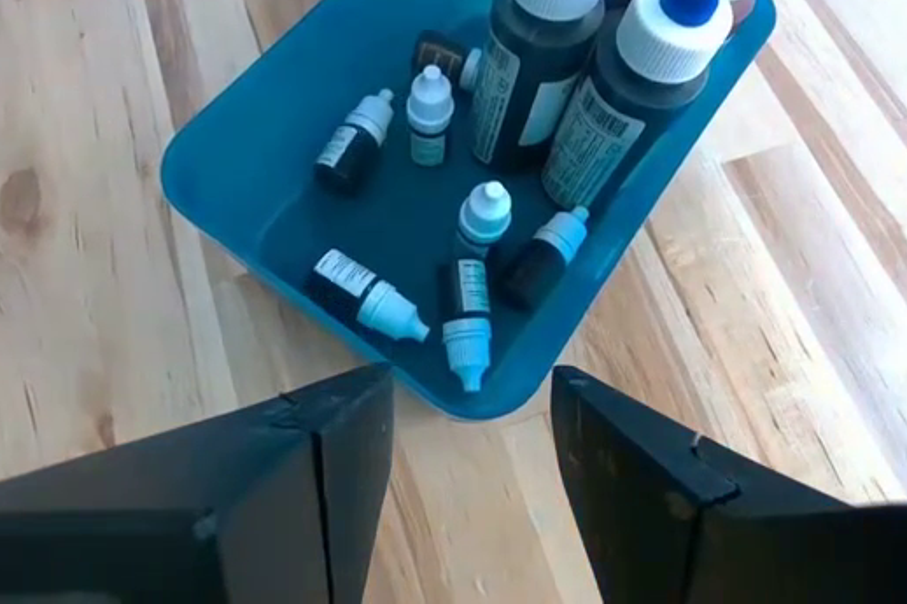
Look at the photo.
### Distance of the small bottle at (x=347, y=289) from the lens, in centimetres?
Maybe 20.0cm.

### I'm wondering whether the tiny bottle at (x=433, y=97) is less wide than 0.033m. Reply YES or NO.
YES

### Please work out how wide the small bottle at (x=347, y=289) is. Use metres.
I'd say 0.017m.

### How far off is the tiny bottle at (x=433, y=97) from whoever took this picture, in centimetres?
Somewhere near 20.4cm.

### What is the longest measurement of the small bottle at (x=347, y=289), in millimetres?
It's 47mm long.

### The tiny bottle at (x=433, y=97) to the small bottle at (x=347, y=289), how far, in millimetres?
Straight line: 76mm.

